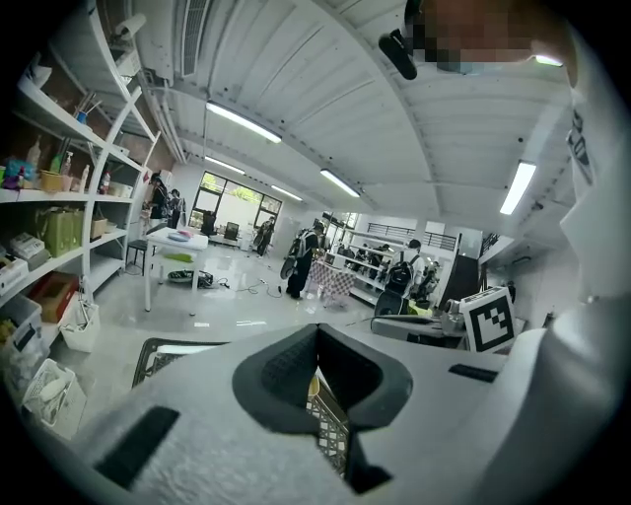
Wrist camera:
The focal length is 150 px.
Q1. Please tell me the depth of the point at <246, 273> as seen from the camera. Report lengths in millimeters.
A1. 3323 mm

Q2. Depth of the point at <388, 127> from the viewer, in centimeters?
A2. 159.3 cm

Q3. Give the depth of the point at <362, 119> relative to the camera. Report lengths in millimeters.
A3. 1624 mm

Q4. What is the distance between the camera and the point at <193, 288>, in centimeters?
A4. 130.8 cm

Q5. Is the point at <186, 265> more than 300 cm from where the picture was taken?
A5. No

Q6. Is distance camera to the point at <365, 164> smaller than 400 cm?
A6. Yes

